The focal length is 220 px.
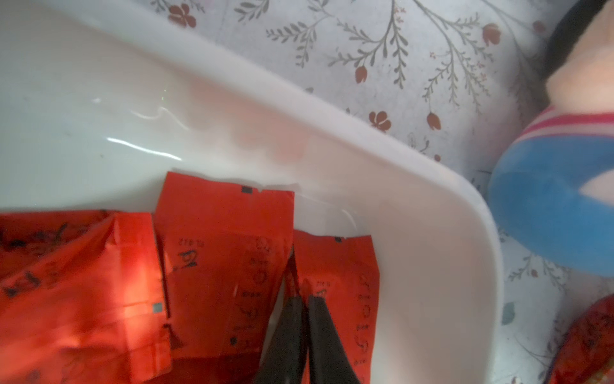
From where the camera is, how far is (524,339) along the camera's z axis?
15.3cm

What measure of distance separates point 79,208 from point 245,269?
0.260 feet

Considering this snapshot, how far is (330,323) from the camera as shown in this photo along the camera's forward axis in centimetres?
7.7

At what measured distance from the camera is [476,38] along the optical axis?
14.9 centimetres

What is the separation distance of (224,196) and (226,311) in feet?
0.163

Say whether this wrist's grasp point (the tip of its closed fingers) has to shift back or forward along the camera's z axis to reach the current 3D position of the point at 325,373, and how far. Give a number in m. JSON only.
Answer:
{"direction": "back", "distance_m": 0.035}

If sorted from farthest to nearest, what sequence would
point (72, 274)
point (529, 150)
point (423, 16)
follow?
point (423, 16) > point (529, 150) > point (72, 274)

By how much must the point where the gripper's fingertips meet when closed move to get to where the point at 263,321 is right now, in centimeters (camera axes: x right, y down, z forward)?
(-2.0, 0.7, 0.5)

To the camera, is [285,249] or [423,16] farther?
[423,16]

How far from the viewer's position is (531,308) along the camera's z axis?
0.506ft

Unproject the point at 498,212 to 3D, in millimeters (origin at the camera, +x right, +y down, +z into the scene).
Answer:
(117, 13, 129)

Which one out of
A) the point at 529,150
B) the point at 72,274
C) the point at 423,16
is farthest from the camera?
the point at 423,16

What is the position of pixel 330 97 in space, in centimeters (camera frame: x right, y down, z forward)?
(1.6, -5.2, 13.3)

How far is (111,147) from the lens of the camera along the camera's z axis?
0.327ft

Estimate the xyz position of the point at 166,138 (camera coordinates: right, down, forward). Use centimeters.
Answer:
(-6.8, -2.3, 10.6)

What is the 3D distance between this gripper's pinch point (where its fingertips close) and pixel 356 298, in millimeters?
28

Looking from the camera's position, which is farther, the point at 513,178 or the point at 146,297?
the point at 513,178

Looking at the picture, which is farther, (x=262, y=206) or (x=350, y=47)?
(x=350, y=47)

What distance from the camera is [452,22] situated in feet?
0.479

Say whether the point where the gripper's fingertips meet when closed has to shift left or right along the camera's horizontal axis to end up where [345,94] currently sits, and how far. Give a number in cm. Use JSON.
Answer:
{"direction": "right", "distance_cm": 2.5}

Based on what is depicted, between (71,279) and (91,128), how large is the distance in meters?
0.060

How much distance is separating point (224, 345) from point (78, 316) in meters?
0.056

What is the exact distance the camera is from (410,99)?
141 millimetres

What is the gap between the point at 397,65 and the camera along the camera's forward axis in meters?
0.140

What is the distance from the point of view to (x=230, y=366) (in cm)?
9.5

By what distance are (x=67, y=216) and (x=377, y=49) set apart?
184 millimetres

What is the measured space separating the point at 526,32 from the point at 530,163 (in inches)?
4.39
